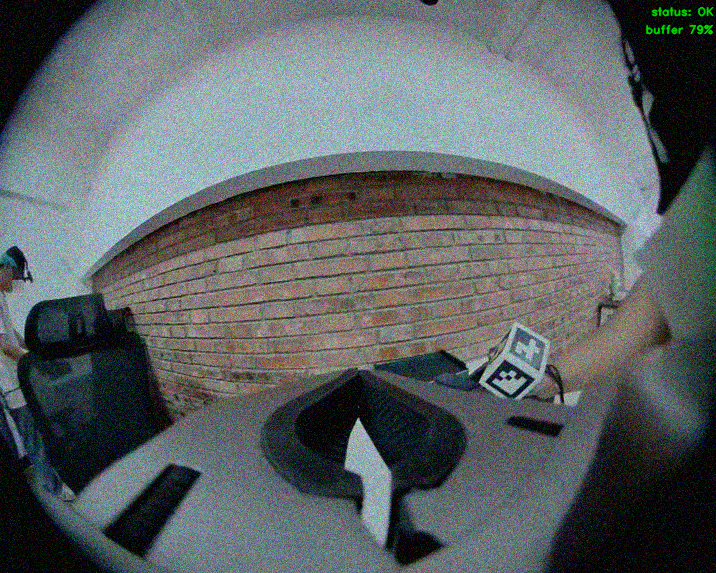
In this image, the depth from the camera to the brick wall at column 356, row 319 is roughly 52.4cm.
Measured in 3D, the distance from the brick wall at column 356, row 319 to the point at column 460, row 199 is 56.7cm.
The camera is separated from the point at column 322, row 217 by 51.9cm.
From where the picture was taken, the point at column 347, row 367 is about 52.4cm away.
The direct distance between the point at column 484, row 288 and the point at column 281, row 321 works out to 72.0cm.
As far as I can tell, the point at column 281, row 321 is 52.1cm from the camera.
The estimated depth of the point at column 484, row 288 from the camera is 52.9cm.
